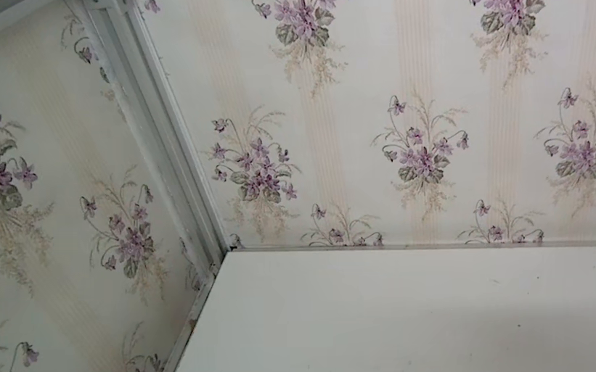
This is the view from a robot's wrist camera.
At what distance from the camera does the point at column 220, row 169 appear in cm?
Estimated at 69.6 cm.

the depth at the point at column 8, row 57 in cm?
Somewhere near 48.1 cm.

Tell me if the point at column 167, row 86 is beyond 30 cm from the camera.
Yes

